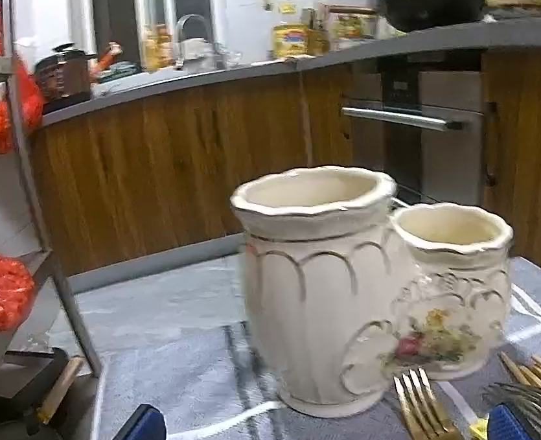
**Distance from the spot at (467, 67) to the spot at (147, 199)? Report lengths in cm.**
128.2 cm

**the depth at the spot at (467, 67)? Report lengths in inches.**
25.2 in

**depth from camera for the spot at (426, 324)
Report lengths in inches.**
8.1 in

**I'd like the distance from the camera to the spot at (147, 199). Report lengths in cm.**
157.9 cm

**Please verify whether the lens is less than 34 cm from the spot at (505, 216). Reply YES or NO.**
NO

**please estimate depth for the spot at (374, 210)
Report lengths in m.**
0.178 m

